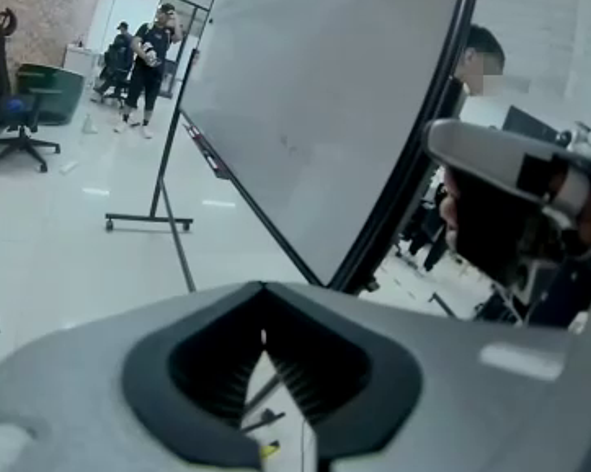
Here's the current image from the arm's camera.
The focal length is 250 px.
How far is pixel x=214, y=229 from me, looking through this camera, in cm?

168.9 centimetres.

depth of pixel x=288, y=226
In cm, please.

44.9 centimetres.

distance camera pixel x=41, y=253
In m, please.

0.823 metres.

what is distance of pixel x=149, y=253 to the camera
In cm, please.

122.9 centimetres.

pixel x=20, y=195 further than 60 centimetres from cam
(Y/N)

Y.

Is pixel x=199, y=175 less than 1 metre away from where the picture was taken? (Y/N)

N.

